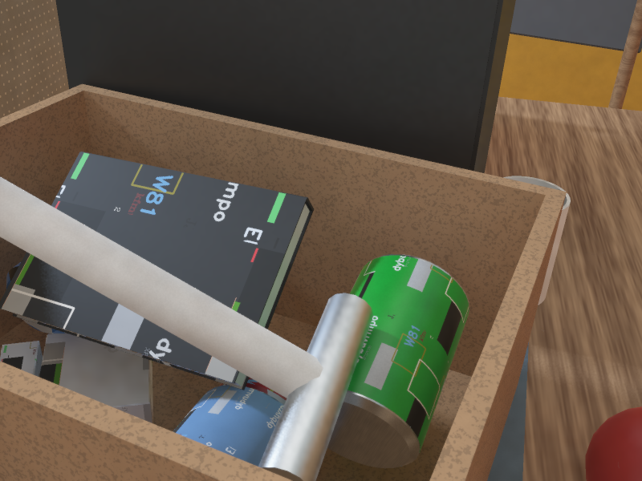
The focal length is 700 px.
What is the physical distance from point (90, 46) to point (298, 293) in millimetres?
266

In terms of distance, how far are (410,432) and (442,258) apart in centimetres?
17.2

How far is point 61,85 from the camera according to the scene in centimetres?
119.0

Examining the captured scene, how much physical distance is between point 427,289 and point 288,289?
7.77 inches

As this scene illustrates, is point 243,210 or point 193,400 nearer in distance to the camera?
point 243,210

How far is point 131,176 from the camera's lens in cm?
48.1

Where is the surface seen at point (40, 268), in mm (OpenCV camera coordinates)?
(-186, 18, 466)

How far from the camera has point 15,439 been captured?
0.304 m

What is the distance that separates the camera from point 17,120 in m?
0.526

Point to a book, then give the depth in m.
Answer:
[176, 236], 0.450 m

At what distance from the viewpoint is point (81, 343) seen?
52.4cm

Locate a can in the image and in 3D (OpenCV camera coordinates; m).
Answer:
(400, 360), at (0.043, 0.065, 0.383)

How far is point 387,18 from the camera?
1.621 ft

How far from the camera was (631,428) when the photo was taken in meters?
0.422

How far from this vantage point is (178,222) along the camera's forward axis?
455 millimetres

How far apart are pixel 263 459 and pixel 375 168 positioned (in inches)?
9.70

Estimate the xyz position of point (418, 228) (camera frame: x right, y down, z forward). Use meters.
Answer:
(0.070, -0.008, 0.509)

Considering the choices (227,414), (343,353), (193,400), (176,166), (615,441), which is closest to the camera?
(343,353)
